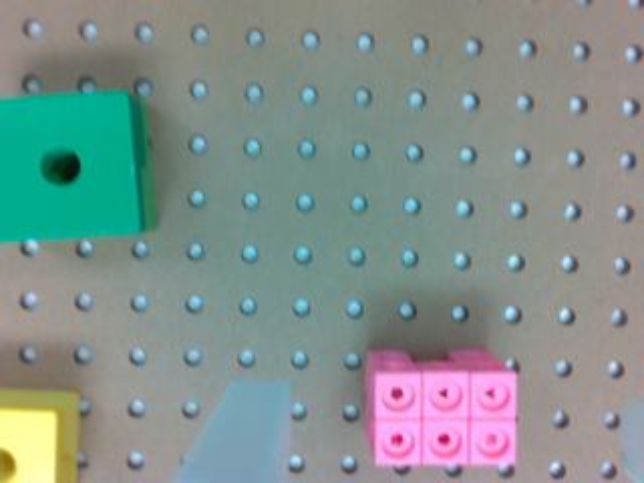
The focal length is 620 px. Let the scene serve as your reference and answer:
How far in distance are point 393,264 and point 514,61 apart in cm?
11.1

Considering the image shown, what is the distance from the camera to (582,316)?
29.8cm

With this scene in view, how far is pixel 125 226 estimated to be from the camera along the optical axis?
0.850 feet

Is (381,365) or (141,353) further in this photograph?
(141,353)

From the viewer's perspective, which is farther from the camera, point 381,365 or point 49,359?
point 49,359

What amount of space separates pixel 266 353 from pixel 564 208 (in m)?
0.157

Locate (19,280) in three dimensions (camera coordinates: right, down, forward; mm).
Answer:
(-141, 19, 289)

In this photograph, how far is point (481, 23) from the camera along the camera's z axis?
290mm

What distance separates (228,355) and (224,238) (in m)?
0.055

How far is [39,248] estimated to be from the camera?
28.9 cm

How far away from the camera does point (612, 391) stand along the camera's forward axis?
0.301 metres

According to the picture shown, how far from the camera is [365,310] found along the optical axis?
29.4cm

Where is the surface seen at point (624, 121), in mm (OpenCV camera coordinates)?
(142, -56, 294)

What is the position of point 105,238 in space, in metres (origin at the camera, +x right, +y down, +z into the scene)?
(-0.101, -0.001, 0.289)

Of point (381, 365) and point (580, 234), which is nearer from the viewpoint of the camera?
point (381, 365)

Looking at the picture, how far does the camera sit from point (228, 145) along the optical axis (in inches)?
11.35

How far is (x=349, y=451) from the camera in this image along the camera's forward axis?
298 millimetres

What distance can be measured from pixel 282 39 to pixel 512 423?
0.649ft

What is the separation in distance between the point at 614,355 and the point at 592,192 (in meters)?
0.079

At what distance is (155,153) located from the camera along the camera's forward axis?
28.8 centimetres
